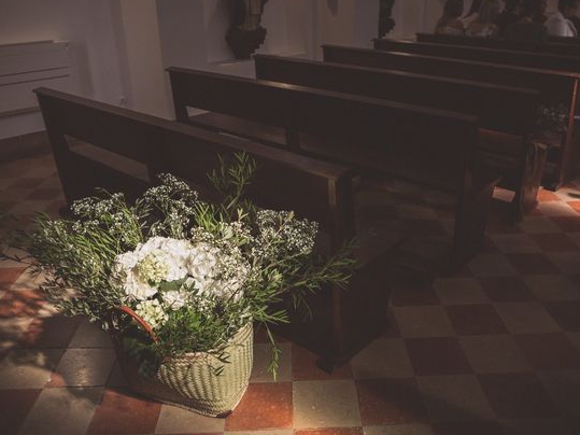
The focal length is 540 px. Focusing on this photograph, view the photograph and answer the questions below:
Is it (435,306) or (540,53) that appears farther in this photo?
(540,53)

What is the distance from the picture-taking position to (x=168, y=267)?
161 cm

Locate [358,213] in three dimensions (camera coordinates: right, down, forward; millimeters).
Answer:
(531, -29, 4124)

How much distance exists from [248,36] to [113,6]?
1905 millimetres

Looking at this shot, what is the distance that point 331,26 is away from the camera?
8483 millimetres

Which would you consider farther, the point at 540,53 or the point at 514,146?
the point at 540,53

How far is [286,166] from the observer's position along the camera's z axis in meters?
2.32

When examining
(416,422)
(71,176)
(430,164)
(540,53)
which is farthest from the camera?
(540,53)

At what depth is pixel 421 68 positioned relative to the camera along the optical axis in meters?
5.16

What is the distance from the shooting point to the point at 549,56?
198 inches

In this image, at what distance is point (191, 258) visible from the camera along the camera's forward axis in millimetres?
1662

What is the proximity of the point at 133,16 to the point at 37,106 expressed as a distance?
1433mm

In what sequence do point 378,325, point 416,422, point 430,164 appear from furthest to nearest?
point 430,164, point 378,325, point 416,422

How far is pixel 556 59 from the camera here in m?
5.00

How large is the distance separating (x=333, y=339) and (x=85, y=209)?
1263 millimetres

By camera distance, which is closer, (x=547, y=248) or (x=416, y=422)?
(x=416, y=422)

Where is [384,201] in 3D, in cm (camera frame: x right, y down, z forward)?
(77, -13, 432)

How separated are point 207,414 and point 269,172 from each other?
1.06 metres

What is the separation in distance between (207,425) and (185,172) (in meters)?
1.37

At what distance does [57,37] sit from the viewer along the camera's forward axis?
5735 mm

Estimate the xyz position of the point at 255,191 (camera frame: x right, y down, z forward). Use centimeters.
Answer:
(-17, -13, 260)

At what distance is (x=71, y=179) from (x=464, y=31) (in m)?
5.18

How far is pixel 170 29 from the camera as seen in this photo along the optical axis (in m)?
6.10
